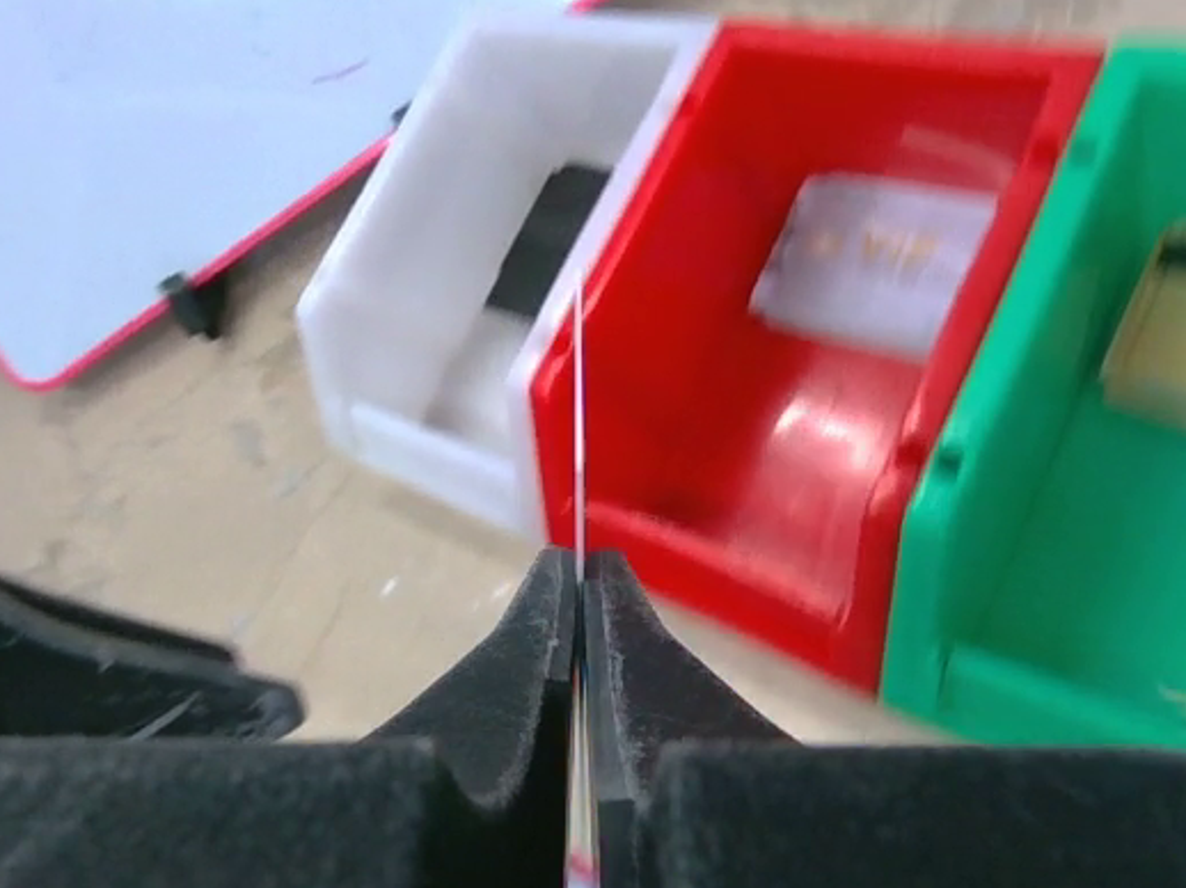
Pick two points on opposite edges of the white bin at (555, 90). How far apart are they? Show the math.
Physical size ≈ 18.2 cm
Edge pixels: (401, 481), (557, 17)
Size in the image = sqrt((557 - 401)^2 + (481 - 17)^2) = 490 px
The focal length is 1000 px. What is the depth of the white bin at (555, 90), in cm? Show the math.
Depth = focal length * physical size / size in the image = 1000 * 18.2 / 490 = 37.1 cm
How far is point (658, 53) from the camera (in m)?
0.342
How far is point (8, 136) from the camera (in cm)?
49.8
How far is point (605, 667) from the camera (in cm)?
9.7
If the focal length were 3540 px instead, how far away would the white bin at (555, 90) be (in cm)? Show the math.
Depth = focal length * physical size / size in the image = 3540 * 18.2 / 490 = 131.5 cm
